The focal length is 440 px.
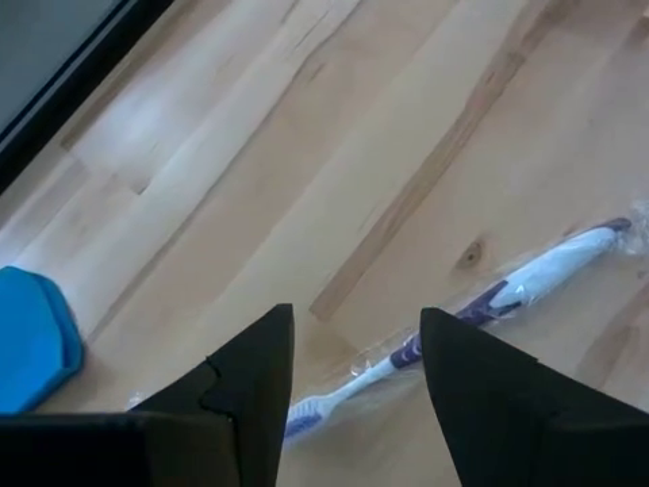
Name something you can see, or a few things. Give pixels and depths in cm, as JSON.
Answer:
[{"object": "purple-and-white brush", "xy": [488, 291], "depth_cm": 19.0}]

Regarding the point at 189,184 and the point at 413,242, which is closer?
the point at 413,242

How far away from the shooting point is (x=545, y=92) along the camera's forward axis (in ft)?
0.731

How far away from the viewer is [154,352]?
0.228 meters

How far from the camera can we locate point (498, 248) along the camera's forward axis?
0.667 ft

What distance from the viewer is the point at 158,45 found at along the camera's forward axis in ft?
0.998

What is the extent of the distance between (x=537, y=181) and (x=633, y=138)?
0.047 metres

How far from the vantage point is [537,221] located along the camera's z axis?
20.3 centimetres

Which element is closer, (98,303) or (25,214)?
(98,303)

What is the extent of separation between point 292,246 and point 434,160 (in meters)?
0.085

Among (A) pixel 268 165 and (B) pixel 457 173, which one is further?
(A) pixel 268 165

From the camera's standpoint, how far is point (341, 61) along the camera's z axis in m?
0.261

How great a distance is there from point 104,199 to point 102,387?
114mm

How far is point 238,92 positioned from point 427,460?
0.227 m

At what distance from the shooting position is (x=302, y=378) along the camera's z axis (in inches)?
8.08

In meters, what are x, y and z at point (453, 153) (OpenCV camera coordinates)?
(0.065, -0.046, 0.224)

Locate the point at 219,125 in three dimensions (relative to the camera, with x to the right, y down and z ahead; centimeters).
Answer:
(-6.4, -7.2, 26.7)

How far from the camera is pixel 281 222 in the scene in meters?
0.235
